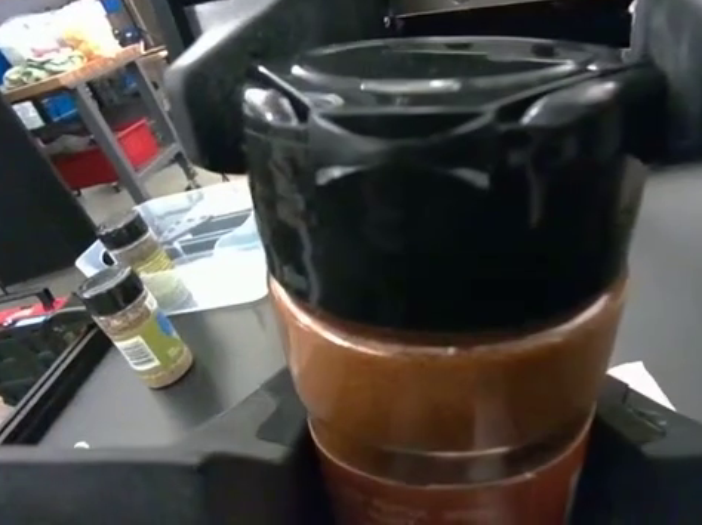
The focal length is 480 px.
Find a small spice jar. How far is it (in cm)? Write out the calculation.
Pixel: (113, 295)
Opposite edges: (98, 273), (176, 381)
Size in the image = √((176 - 98)² + (381 - 273)²) = 133 px
Physical size ≈ 11.0 cm
Depth = focal length × physical size / size in the image = 480 × 11.0 / 133 = 39.7 cm
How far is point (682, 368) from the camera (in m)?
0.292
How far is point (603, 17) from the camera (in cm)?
11.0
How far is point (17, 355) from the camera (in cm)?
167.8
